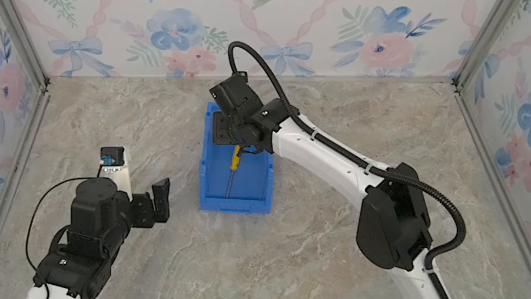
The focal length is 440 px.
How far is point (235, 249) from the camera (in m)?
0.921
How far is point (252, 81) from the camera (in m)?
1.225
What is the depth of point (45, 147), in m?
1.092
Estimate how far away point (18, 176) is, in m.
1.054
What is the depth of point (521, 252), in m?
0.933
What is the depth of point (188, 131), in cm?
111.3
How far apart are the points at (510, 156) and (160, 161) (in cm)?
84.2
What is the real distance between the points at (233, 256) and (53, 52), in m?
0.728
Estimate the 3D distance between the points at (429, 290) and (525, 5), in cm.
75.4
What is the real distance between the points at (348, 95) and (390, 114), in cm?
11.7
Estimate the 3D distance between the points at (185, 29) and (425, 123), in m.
0.664
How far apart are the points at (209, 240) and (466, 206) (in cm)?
57.7
